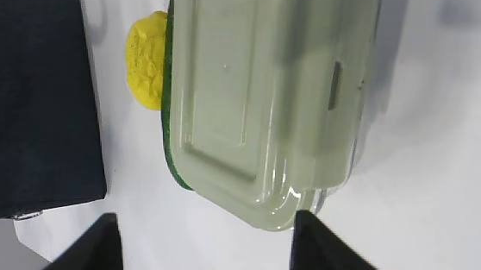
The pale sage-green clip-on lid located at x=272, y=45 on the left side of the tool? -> No
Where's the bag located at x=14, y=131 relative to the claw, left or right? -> left
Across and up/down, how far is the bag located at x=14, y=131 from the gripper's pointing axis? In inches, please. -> 6.7 left, then 2.9 down
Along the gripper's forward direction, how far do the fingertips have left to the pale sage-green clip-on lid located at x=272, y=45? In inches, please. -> 2.8
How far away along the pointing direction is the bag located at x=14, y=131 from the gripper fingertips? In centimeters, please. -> 27.3
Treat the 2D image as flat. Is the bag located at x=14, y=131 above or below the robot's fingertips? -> Above
